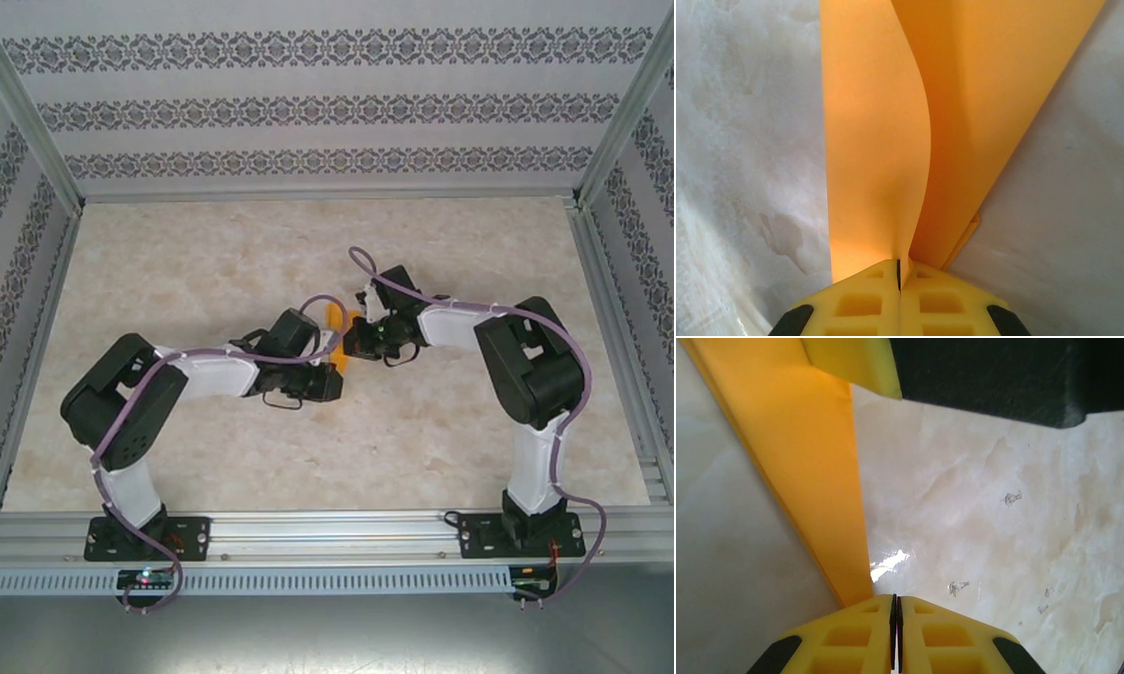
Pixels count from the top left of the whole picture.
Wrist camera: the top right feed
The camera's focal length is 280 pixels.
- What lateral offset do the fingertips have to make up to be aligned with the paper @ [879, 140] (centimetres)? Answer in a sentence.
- It comes to 0.7 centimetres left.
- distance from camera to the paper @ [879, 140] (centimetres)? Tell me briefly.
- About 9.1 centimetres from the camera.
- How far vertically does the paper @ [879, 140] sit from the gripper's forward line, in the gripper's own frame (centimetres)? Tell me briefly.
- Approximately 4.2 centimetres up.
